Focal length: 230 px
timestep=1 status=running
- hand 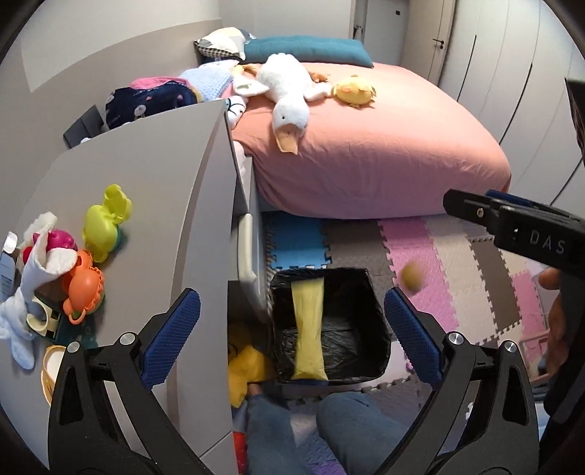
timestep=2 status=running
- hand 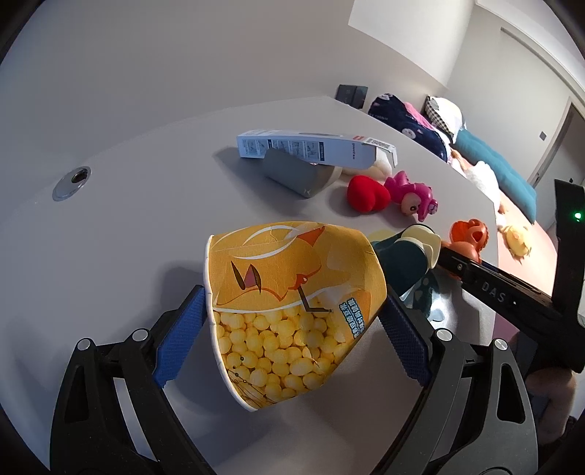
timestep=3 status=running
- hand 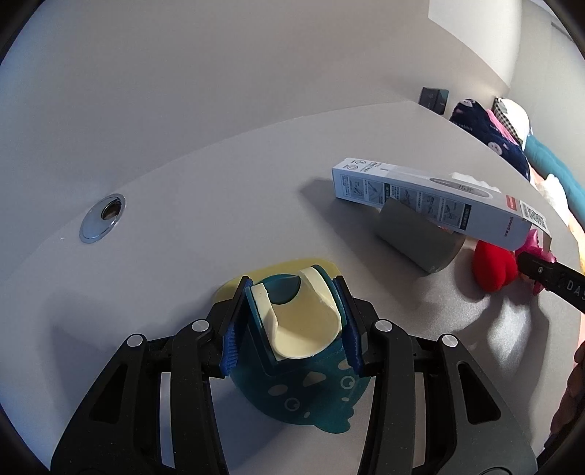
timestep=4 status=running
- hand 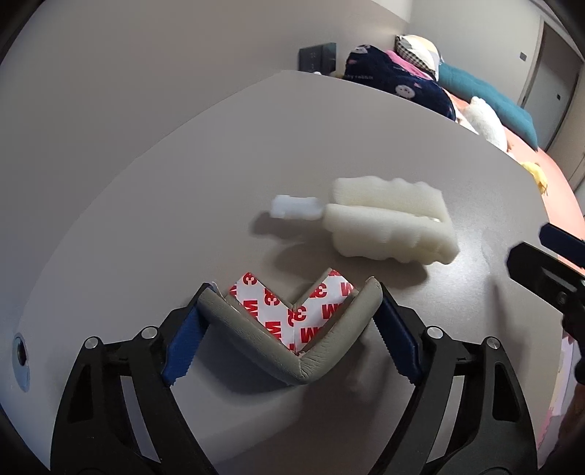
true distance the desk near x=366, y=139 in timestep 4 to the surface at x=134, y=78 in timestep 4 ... 0.247m
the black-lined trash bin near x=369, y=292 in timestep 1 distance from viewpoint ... 0.696m
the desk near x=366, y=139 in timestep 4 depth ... 0.207m
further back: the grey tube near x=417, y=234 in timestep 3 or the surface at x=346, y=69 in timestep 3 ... the surface at x=346, y=69 in timestep 3
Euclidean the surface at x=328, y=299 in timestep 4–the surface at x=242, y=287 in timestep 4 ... 0.041m
